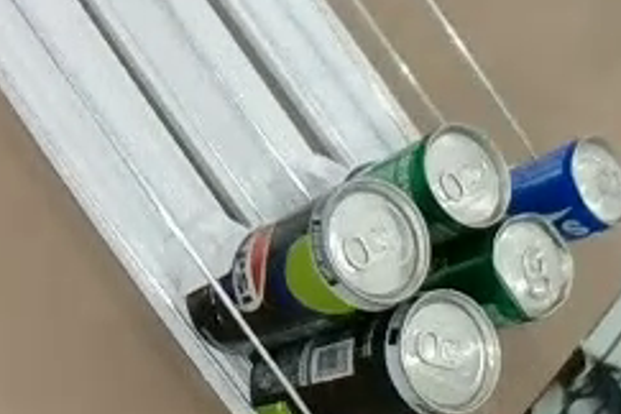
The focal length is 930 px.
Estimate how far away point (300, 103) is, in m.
0.55
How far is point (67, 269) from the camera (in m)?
0.45
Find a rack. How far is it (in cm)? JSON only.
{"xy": [177, 62], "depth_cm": 51.0}
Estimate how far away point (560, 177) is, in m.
0.48
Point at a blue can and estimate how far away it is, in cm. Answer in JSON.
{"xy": [581, 185], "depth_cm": 47.1}
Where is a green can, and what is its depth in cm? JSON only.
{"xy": [456, 172], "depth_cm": 42.1}
